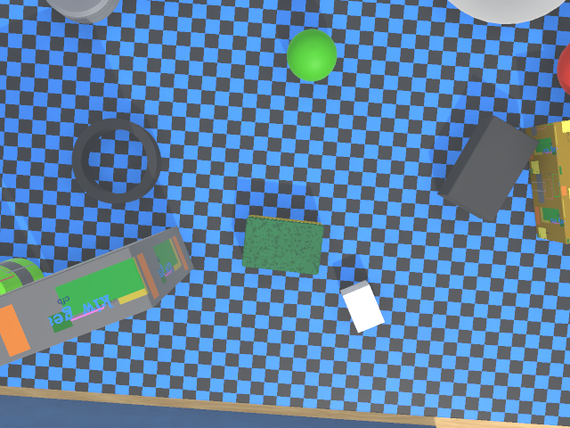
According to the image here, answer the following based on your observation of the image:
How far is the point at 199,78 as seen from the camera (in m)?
0.649

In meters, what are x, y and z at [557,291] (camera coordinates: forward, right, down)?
(0.665, 0.330, 0.093)

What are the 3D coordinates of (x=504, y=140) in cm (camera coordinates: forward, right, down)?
(61.1, 24.4, -8.2)

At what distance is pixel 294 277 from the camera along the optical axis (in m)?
0.664

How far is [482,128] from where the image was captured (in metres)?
0.624

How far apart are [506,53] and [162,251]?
456 mm

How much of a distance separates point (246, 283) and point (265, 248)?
0.215 ft

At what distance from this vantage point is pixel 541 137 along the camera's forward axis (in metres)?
0.616

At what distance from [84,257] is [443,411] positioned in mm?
477

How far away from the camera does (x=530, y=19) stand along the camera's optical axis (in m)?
0.623

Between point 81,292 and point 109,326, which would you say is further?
point 109,326

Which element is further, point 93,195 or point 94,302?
point 93,195

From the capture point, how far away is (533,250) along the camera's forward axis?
2.172 ft

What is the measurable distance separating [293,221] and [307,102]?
14.4cm

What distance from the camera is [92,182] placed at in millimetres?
642

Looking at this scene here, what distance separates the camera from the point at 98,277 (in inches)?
17.89

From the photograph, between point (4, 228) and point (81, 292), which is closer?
point (81, 292)
